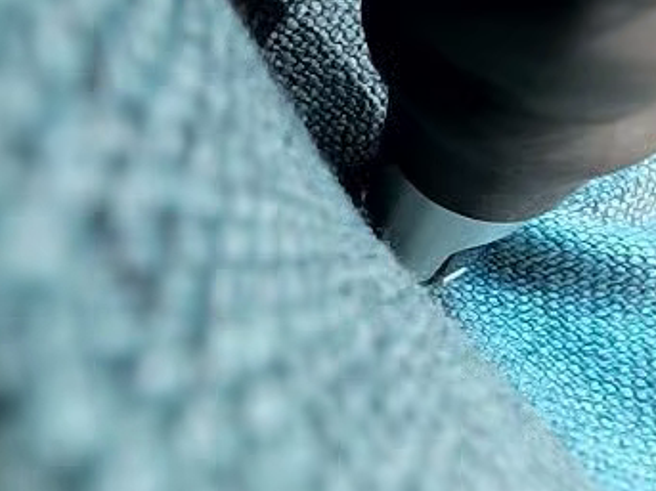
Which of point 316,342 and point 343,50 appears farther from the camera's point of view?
point 343,50

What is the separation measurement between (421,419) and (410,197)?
0.035m

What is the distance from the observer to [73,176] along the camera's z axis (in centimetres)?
3.5

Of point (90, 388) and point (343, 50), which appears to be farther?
point (343, 50)

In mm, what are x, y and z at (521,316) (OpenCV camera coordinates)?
(29, 10, 98)

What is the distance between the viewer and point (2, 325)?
3.4cm

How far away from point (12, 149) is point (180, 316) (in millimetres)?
15

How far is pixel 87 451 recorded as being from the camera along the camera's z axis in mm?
35

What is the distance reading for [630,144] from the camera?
0.226 feet

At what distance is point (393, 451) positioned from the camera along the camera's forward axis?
0.047 metres

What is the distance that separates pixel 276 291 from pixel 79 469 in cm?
1.7

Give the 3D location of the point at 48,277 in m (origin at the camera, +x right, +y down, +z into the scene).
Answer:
(-0.017, 0.002, 0.034)

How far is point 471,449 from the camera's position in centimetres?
5.8

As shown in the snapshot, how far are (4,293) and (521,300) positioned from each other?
0.081m

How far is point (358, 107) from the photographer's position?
0.091 meters

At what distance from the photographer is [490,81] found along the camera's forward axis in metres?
0.059

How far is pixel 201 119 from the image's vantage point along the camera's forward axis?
0.134 feet

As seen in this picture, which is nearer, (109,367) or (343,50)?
(109,367)

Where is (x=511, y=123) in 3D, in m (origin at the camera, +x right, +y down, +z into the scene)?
(0.018, -0.012, 0.063)
